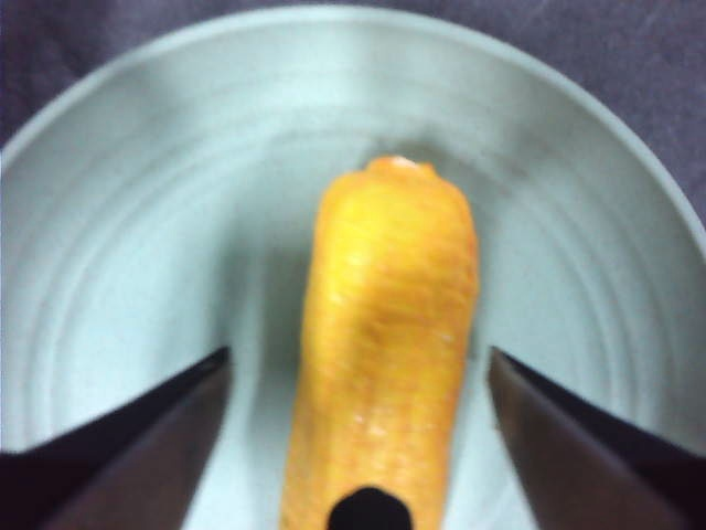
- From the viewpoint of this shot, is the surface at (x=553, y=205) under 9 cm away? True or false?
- false
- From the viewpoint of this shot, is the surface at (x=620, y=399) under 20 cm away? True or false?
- true
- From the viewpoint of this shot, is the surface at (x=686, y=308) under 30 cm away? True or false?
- true
